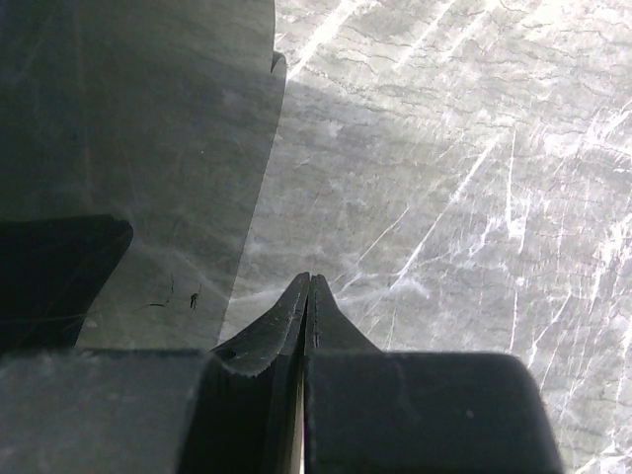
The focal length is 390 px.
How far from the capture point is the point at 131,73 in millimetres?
207

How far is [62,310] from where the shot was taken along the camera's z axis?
0.730ft

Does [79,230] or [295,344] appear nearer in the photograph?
[295,344]

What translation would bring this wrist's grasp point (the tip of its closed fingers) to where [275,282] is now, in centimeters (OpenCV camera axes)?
(-2.2, 0.9, 7.4)

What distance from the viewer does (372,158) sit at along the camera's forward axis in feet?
0.710

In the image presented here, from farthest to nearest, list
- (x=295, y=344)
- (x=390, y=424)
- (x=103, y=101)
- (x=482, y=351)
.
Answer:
(x=482, y=351)
(x=103, y=101)
(x=295, y=344)
(x=390, y=424)

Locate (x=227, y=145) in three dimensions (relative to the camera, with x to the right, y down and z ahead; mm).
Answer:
(-53, -49, 213)

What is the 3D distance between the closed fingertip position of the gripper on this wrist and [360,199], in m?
0.084

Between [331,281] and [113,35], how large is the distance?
0.178 meters

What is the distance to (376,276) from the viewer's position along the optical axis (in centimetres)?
22.4

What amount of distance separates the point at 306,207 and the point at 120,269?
0.367ft

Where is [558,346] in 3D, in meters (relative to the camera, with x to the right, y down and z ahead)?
(0.142, 0.067, 0.233)

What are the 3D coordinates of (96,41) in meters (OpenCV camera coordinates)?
(-0.121, -0.102, 0.204)

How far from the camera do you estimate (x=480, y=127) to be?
21.6 cm

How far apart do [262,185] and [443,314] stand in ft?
0.424

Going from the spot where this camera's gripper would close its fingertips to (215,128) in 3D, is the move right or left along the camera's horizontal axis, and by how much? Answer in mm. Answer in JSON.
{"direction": "left", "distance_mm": 54}

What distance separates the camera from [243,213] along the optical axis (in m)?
0.218

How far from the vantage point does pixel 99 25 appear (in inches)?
7.97

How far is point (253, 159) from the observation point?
0.214 metres

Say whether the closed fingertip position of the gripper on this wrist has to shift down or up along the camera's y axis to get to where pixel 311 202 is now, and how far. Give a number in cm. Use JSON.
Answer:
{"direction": "up", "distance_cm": 3.6}

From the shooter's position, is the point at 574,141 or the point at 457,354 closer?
the point at 457,354

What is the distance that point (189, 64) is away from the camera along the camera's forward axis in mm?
207

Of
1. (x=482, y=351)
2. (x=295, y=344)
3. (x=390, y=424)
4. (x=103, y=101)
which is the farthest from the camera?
(x=482, y=351)

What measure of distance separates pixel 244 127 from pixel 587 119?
193 millimetres

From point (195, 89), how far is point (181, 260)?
9.4cm

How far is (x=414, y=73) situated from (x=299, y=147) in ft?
0.245
